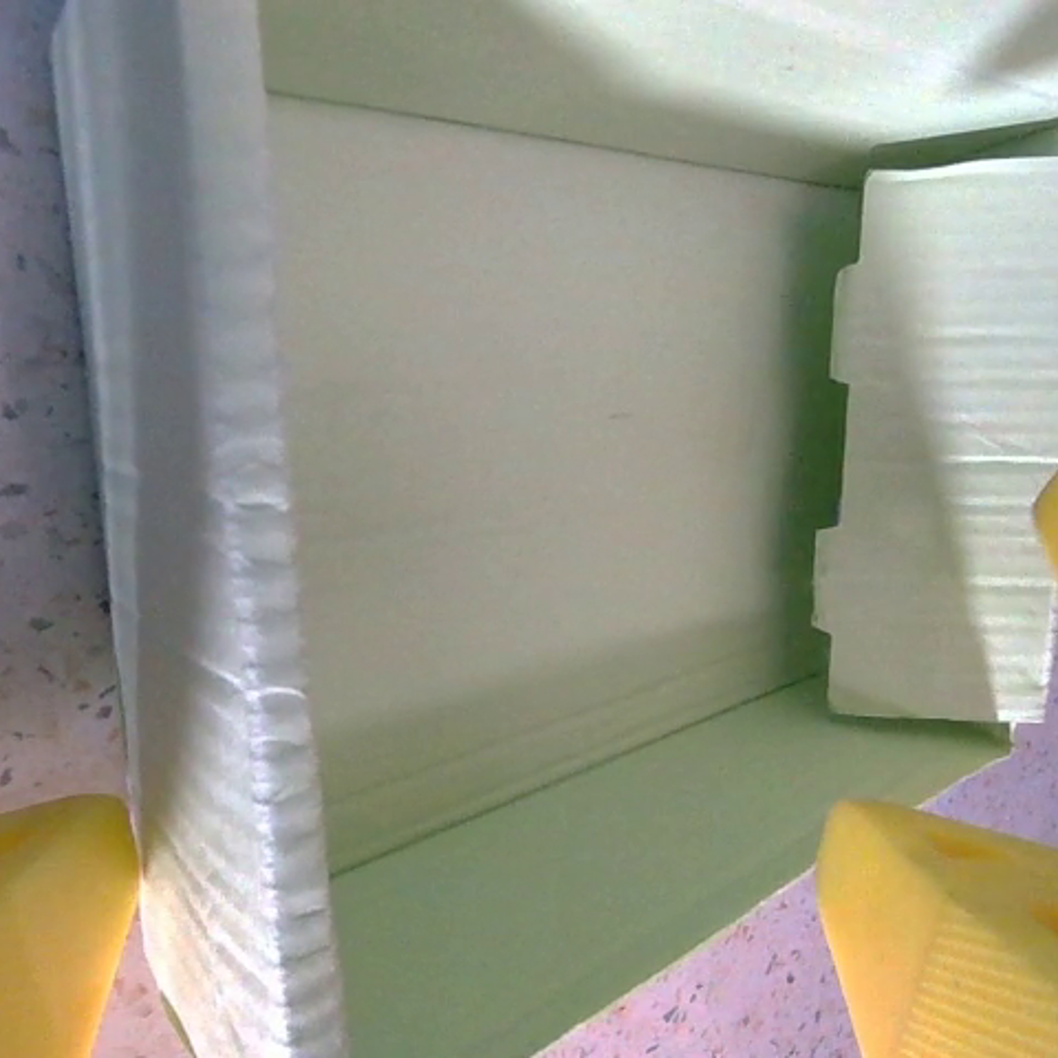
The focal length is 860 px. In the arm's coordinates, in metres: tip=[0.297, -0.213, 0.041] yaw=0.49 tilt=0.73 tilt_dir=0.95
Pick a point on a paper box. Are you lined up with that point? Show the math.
Paper box: at (486, 728)
Spot straight below the gripper: (337, 751)
Offset right in the picture ~ 0.025 m
Offset up in the picture ~ -0.003 m
Picture right, in the arm's axes = (cos(yaw), sin(yaw)) = (cos(0.49), sin(0.49)) = (0.882, 0.471)
Picture up, in the arm's axes = (-sin(yaw), cos(yaw)) = (-0.471, 0.882)
Move = offset right * picture right + offset up * picture up = 0.025 * (0.882, 0.471) + (-0.003) * (-0.471, 0.882) = (0.023, 0.009) m
New position = tip + move = (0.297, -0.213) + (0.023, 0.009) = (0.320, -0.204) m
Distance to move = sqrt(0.023**2 + 0.009**2) = 0.025 m
Lined up (within 0.02 m)? 0.025 >= 0.02, so no
